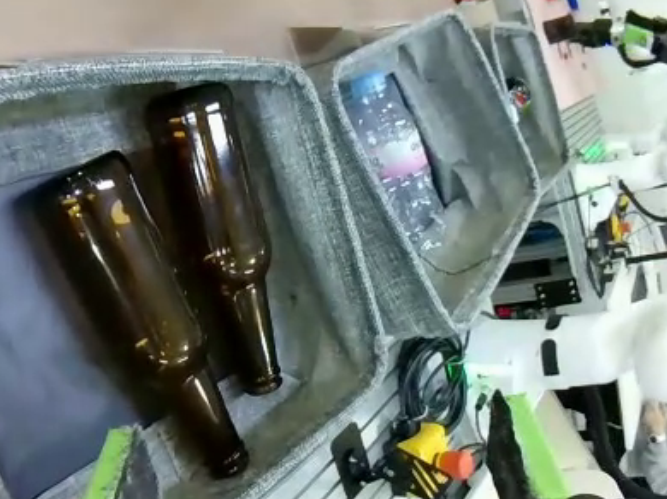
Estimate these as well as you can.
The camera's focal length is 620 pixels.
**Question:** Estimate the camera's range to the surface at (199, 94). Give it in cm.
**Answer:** The camera sees the surface at (199, 94) at a depth of 34 cm.

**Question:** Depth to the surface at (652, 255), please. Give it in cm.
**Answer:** The surface at (652, 255) sits 241 cm from the camera.

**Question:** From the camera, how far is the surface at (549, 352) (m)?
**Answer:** The depth of the surface at (549, 352) is 0.90 m.

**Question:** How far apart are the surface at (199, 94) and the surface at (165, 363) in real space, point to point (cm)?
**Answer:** A straight line from the surface at (199, 94) to the surface at (165, 363) would be 15 cm long.

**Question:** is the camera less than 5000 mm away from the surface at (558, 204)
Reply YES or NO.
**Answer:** YES

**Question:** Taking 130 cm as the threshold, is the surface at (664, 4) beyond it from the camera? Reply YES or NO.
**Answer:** YES

